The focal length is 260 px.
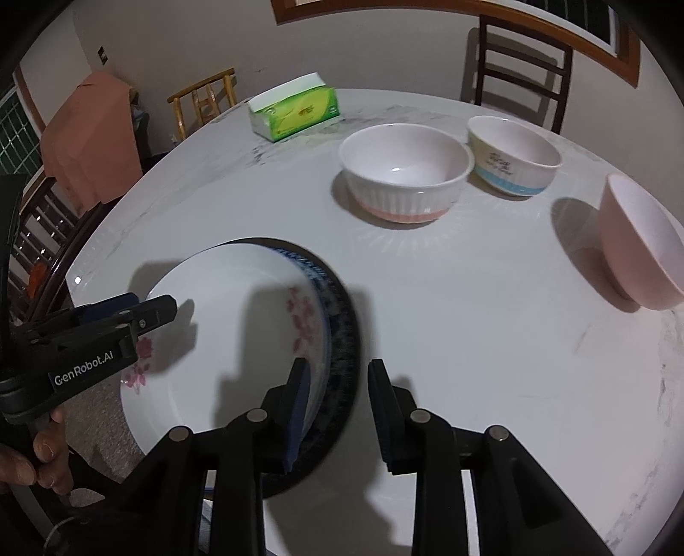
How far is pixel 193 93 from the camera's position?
3.031 feet

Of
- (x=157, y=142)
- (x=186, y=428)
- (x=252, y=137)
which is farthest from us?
(x=157, y=142)

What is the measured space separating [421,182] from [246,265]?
186 millimetres

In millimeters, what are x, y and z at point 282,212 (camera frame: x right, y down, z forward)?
(-57, -86, 260)

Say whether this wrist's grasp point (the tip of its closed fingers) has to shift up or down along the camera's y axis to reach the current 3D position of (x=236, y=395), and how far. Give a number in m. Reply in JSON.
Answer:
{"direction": "down", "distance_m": 0.032}

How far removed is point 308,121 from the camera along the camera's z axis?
0.357 metres

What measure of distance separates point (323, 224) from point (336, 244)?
30 mm

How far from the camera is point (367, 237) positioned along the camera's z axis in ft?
0.735

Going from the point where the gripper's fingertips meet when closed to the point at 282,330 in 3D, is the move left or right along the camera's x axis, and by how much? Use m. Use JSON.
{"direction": "left", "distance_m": 0.038}

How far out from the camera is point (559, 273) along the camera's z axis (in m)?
0.175

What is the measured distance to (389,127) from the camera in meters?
0.216

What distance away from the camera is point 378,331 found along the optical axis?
0.179 meters

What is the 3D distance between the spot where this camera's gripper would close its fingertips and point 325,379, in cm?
1.1

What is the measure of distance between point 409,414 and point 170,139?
8.142ft

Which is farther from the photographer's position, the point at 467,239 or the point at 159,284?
the point at 467,239

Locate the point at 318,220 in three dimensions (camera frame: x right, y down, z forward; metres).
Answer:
(-0.019, -0.072, 0.244)

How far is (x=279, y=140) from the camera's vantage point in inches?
14.11

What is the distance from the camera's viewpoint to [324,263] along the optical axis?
0.178m

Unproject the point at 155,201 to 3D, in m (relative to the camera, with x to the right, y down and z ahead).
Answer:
(-0.312, -0.162, 0.350)

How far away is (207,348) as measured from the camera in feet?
0.596

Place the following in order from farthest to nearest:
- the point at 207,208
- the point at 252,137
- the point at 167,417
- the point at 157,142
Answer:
the point at 157,142 > the point at 252,137 > the point at 207,208 > the point at 167,417

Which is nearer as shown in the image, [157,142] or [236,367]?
[236,367]

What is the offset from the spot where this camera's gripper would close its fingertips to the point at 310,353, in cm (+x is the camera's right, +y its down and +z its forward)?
(-1.7, -0.3, 2.1)

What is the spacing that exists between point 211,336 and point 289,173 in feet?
0.717

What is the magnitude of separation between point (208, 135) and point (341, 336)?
1.927ft

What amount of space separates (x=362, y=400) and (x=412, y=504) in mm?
78
